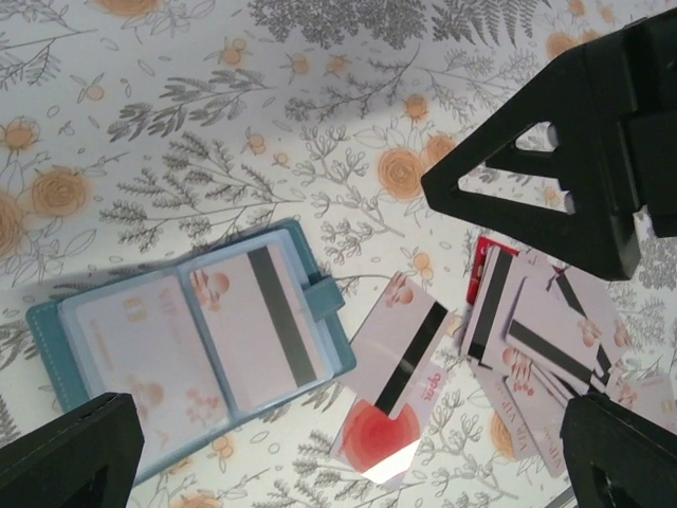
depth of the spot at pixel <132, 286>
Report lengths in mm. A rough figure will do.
Its depth is about 249 millimetres.
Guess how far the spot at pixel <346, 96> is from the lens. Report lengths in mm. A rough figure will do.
Approximately 330 millimetres.
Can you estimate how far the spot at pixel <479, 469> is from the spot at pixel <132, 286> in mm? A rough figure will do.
Straight line: 257 millimetres.
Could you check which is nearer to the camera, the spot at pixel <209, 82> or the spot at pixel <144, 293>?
The nearer one is the spot at pixel <144, 293>.
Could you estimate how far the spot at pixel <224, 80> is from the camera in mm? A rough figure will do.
Looks like 302 millimetres.
